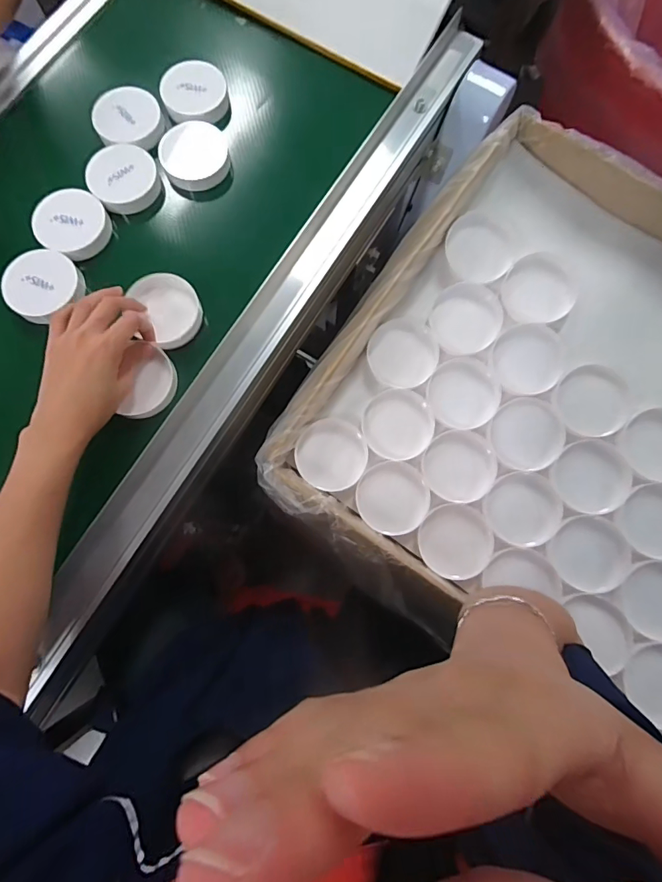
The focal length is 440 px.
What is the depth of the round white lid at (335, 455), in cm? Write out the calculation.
Edges: (330, 417), (330, 493)
Real size ≈ 8.2 cm
Size in the image = 493 - 417 = 76 px
Distance = focal length × real size / size in the image = 440 × 8.2 / 76 = 47.5 cm
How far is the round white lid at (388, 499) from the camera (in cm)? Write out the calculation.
Edges: (355, 499), (430, 499)
Real size ≈ 8.1 cm
Size in the image = 430 - 355 = 75 px
Distance = focal length × real size / size in the image = 440 × 8.1 / 75 = 47.5 cm
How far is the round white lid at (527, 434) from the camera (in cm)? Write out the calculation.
Edges: (488, 434), (566, 434)
Real size ≈ 8.3 cm
Size in the image = 566 - 488 = 78 px
Distance = focal length × real size / size in the image = 440 × 8.3 / 78 = 46.8 cm
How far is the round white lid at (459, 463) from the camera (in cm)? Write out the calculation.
Edges: (421, 467), (497, 467)
Real size ≈ 8.2 cm
Size in the image = 497 - 421 = 76 px
Distance = focal length × real size / size in the image = 440 × 8.2 / 76 = 47.5 cm
